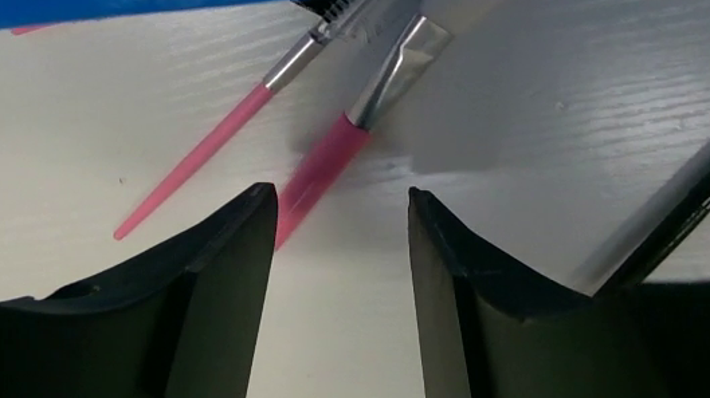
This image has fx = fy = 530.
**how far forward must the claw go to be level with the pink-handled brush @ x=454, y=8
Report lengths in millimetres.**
33 mm

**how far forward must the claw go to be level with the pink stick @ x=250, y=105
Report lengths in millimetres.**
26 mm

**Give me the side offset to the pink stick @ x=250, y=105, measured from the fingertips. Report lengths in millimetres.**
27 mm left

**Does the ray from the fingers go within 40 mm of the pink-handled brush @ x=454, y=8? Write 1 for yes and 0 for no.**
0

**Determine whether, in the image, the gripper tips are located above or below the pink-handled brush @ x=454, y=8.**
below

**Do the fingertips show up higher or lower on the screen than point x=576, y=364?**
higher

